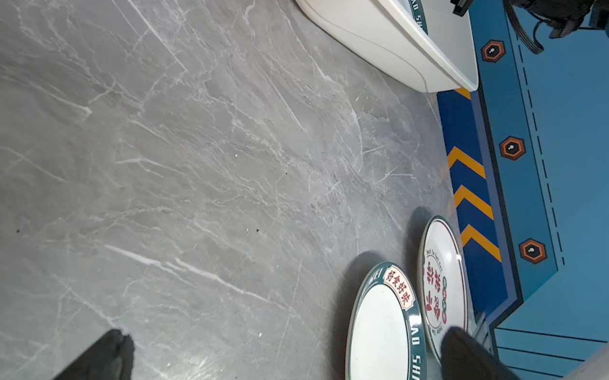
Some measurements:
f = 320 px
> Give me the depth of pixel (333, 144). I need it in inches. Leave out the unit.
13.7
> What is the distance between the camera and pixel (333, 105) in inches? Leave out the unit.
14.0
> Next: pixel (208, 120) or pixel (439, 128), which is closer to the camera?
pixel (208, 120)
